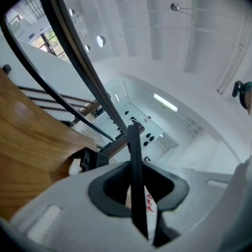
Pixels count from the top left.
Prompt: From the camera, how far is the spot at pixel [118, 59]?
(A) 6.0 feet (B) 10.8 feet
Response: (B)

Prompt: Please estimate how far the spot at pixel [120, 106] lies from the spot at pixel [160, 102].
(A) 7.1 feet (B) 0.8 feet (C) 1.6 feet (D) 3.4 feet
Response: (A)

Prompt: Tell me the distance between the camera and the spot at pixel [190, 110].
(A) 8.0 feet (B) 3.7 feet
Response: (B)

